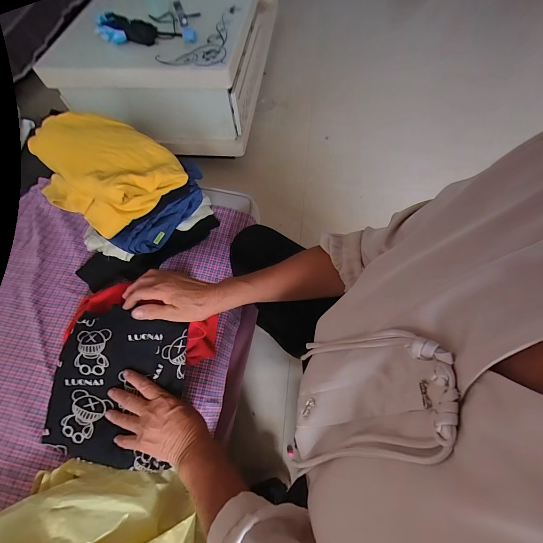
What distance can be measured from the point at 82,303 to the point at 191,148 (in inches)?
36.55

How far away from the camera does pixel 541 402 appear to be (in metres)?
0.121

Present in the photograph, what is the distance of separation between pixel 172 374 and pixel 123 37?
130.2cm

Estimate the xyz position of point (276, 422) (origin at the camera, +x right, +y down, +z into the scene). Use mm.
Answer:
(16, 443, 827)

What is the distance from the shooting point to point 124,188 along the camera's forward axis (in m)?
0.403

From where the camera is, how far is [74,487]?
399 mm

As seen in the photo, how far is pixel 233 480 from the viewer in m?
0.339

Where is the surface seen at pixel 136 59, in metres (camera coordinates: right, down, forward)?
(-0.535, -0.840, 1.113)

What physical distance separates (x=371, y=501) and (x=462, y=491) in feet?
0.237

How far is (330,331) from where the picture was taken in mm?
303

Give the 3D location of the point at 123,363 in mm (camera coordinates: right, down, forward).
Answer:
(-230, 143, 438)

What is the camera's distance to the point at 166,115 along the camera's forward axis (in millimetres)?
1096

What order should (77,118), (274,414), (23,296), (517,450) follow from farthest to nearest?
(274,414), (23,296), (77,118), (517,450)

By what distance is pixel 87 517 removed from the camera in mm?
384

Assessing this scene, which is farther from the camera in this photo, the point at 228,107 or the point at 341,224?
the point at 341,224

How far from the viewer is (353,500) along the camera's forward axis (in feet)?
0.656

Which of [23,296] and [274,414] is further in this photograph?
[274,414]

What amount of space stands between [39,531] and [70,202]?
0.460 metres

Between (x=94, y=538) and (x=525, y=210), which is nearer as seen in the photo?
(x=525, y=210)

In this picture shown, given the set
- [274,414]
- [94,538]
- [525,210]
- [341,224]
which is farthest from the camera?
[341,224]

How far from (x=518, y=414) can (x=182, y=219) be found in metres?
0.521

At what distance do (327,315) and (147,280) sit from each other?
27.4 cm

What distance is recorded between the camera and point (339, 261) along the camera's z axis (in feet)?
1.234
